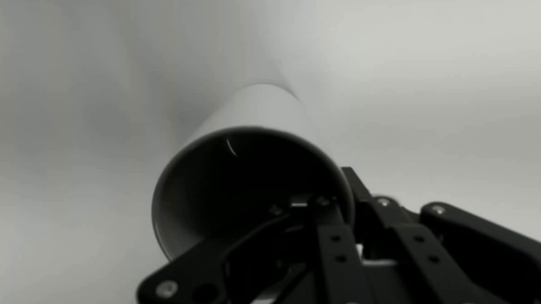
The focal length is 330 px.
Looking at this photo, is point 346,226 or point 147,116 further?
point 147,116

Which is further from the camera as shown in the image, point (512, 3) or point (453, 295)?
point (512, 3)

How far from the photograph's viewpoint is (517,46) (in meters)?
0.253

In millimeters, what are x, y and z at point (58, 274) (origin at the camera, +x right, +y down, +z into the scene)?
(-189, 109, 302)

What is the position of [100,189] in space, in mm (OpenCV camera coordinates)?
(-138, 30, 273)

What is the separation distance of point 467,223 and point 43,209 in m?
0.303

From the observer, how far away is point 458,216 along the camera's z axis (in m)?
0.117

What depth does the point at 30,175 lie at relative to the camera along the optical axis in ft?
0.870

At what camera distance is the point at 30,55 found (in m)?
0.232

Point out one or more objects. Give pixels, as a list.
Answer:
- cup (247, 174)

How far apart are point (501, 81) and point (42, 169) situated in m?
0.368

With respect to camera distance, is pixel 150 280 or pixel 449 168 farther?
pixel 449 168

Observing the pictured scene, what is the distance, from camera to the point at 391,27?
0.793 feet

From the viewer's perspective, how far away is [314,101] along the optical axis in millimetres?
258

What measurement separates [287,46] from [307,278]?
18.7 centimetres

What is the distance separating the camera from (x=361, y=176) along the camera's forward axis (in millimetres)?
286

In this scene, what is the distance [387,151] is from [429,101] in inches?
2.00

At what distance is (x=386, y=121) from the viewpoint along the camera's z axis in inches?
10.58
